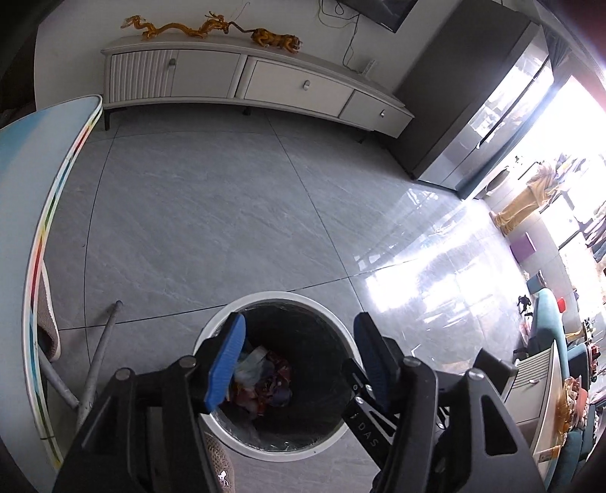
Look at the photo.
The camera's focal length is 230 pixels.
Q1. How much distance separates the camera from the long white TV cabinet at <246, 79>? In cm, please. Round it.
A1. 79 cm

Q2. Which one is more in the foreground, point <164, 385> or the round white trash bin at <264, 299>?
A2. point <164, 385>

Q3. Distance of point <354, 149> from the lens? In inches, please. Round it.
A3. 52 in

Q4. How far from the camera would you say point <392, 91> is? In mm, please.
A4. 1361 mm

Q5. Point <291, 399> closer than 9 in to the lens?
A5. no

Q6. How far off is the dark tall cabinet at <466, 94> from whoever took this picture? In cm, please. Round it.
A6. 91 cm

